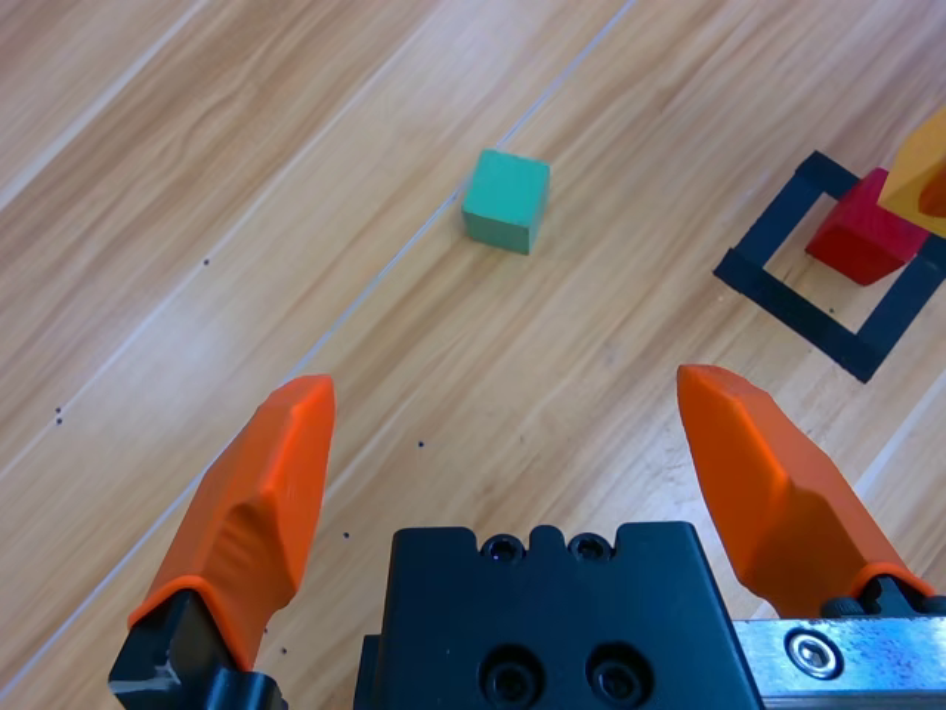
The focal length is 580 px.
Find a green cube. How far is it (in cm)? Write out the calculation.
Location: (507, 195)
Opposite edges: (492, 244), (517, 157)
Span in pixels = sqrt((517 - 492)^2 + (244 - 157)^2) = 91 px
Real span ≈ 5.1 cm
Depth = focal length * real span / span in pixels = 580 * 5.1 / 91 = 32.5 cm
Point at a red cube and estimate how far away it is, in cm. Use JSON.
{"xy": [865, 243], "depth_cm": 30.0}
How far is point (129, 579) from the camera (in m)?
0.343
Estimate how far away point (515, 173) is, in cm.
32.5
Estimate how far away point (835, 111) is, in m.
0.355
